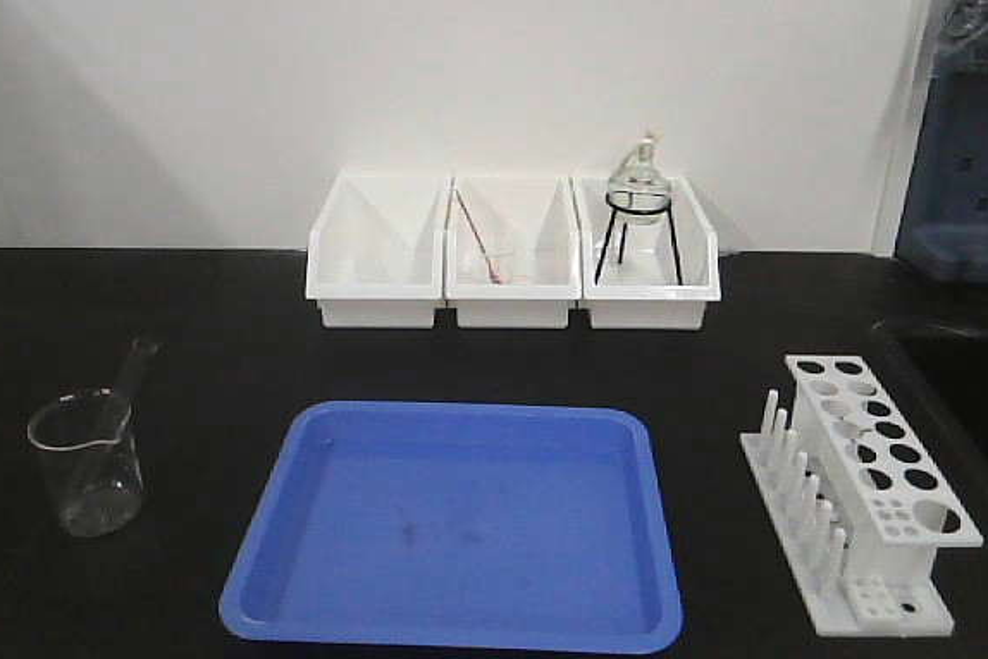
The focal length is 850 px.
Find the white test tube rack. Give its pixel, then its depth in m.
(863, 505), 0.620 m
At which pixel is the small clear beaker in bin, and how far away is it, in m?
(484, 264), 1.114 m
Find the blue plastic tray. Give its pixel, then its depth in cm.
(398, 518), 72.5 cm
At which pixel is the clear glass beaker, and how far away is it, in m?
(97, 477), 0.729 m
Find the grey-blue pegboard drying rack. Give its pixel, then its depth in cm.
(968, 214), 112.8 cm
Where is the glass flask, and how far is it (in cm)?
(641, 188), 101.8 cm
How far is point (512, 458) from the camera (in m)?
0.790
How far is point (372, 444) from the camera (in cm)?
81.0
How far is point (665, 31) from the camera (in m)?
1.058
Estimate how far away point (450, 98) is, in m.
1.099
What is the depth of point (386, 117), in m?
1.107
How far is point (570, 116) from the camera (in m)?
1.105
